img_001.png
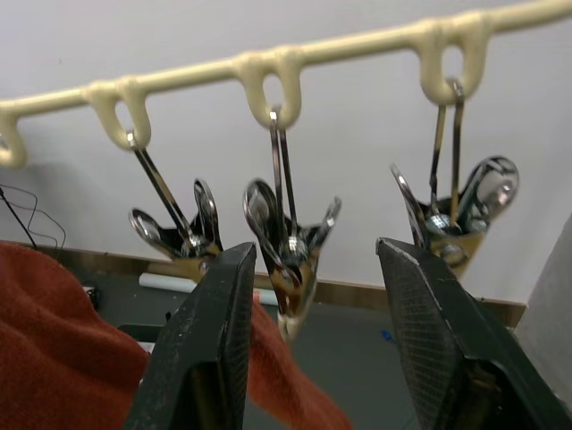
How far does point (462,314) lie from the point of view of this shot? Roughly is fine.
Maybe 7 cm.
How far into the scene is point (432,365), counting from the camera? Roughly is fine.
The depth is 7 cm.
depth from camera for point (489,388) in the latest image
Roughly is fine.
6 cm or so.
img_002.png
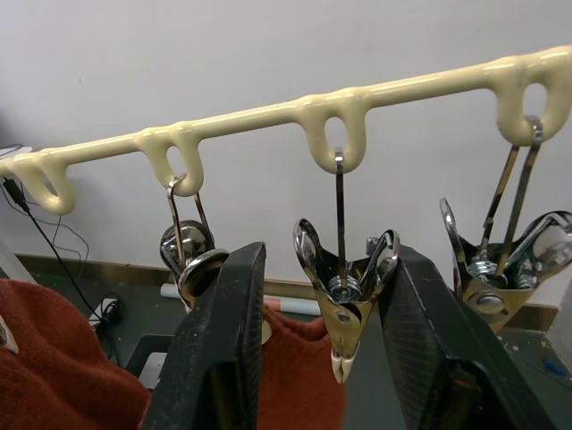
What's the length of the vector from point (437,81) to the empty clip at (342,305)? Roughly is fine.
The distance is about 6 cm.
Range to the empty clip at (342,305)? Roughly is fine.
Roughly 9 cm.
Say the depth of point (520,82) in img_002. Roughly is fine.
About 8 cm from the camera.
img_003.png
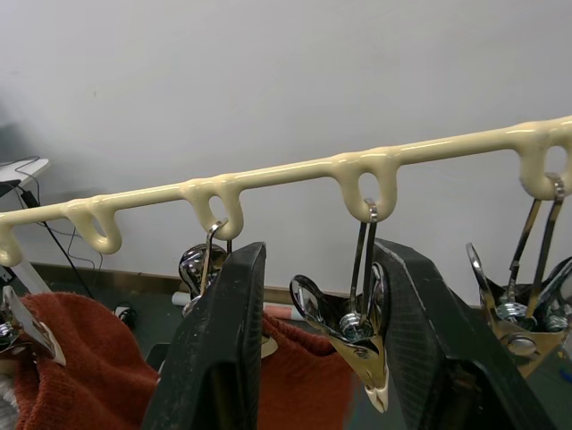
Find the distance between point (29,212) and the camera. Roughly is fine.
12 cm.
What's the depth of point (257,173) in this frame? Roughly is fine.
Estimated at 10 cm.
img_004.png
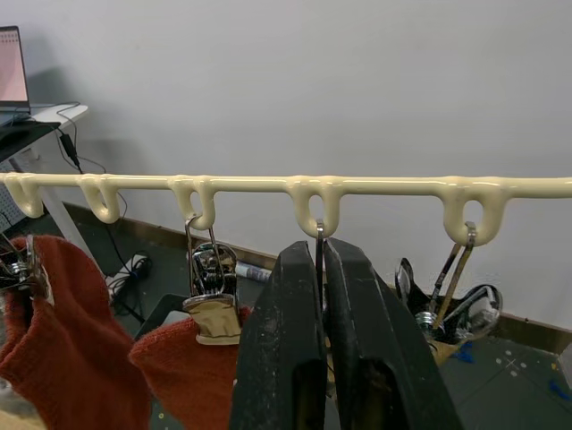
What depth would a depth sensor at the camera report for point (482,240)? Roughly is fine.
12 cm or so.
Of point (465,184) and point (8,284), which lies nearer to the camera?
Looks like point (465,184).
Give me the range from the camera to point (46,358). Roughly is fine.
Close to 16 cm.
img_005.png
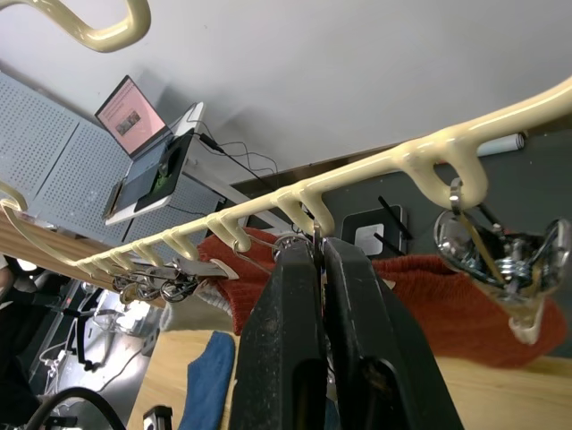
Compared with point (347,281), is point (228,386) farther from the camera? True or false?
True
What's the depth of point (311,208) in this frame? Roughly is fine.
I'd say 11 cm.
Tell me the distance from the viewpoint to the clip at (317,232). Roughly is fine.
10 cm from the camera.
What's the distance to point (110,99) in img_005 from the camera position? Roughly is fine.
133 cm.
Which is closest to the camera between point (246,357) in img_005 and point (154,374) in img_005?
Point (246,357) in img_005.
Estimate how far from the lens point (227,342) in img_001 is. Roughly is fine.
6 cm from the camera.
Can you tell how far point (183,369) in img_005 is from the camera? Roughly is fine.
I'd say 56 cm.
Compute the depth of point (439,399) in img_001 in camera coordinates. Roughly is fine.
Depth: 7 cm.
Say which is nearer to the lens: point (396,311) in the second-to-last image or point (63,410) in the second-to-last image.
That would be point (396,311) in the second-to-last image.
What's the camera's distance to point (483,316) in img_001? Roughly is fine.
About 7 cm from the camera.
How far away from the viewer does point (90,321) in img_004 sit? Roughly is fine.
20 cm, roughly.
